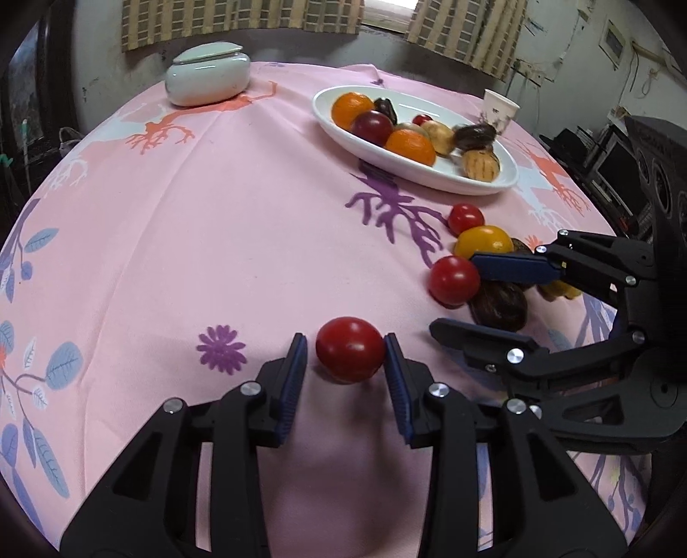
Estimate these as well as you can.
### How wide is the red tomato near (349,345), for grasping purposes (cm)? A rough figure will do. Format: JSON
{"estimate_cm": 3}

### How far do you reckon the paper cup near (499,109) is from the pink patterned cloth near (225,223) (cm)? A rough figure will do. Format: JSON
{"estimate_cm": 47}

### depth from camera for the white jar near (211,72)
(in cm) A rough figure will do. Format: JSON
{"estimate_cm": 25}

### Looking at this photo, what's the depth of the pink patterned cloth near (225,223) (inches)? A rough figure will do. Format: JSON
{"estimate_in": 6}

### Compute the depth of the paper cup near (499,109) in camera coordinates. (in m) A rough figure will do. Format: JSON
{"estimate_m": 0.34}

